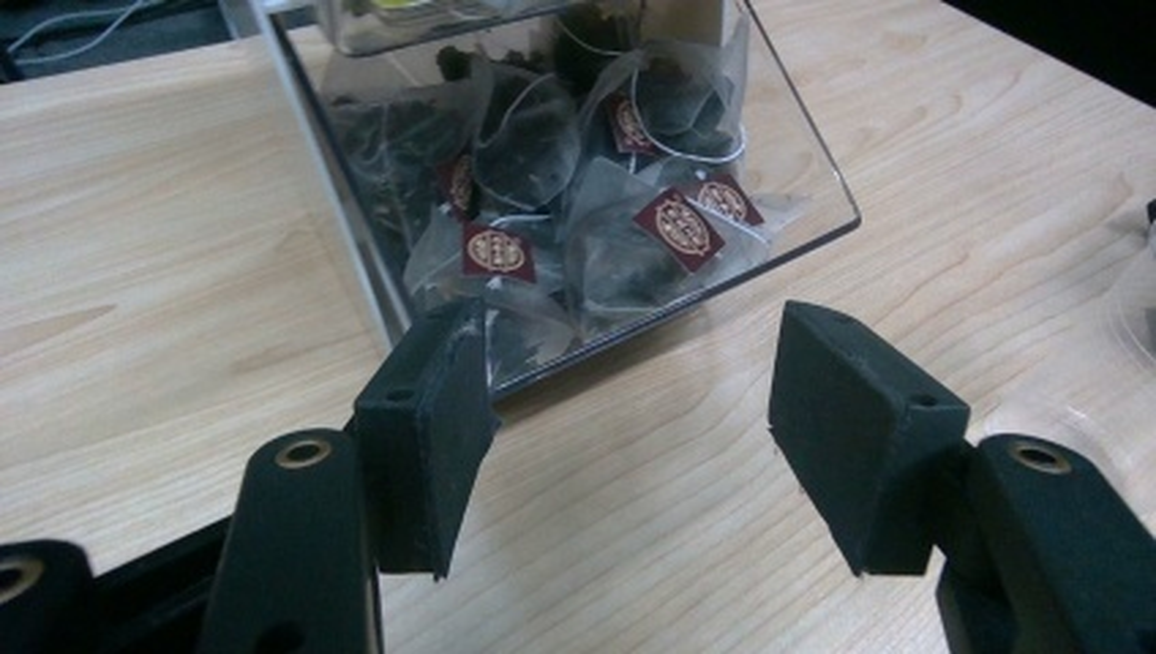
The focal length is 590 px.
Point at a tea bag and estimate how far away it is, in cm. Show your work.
Position in the image: (527, 145)
Opposite edges: (477, 134), (575, 131)
Span in the image = √((575 − 477)² + (134 − 131)²) = 98 px
True span ≈ 2.7 cm
Distance = focal length × true span / span in the image = 590 × 2.7 / 98 = 16.3 cm
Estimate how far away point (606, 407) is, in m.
0.22
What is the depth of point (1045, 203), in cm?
30.4
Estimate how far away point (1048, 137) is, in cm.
34.3
